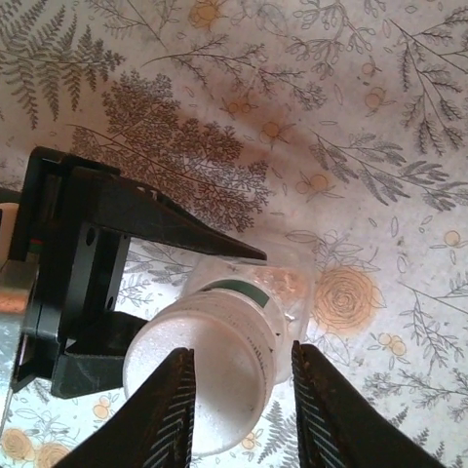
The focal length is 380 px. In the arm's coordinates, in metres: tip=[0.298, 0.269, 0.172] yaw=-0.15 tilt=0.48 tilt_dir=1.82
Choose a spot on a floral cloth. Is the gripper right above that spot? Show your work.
Floral cloth: at (369, 131)
Where the gripper would land: (245, 364)
Offset right in the image ≈ 0.050 m
Offset up in the image ≈ 0.093 m
Image right, in the arm's axes = (cos(yaw), sin(yaw)) = (cos(-0.15), sin(-0.15)) = (0.989, -0.149)
Image up, in the arm's axes = (-sin(yaw), cos(yaw)) = (0.149, 0.989)
Move = offset right × image right + offset up × image up = 0.050 × (0.989, -0.149) + 0.093 × (0.149, 0.989) = (0.063, 0.085) m
Goal = tip + move = (0.298, 0.269) + (0.063, 0.085) = (0.361, 0.354) m
Distance to move = √(0.063² + 0.085²) = 0.106 m
Lined up (within 0.02 m)? 0.106 ≥ 0.02, so no
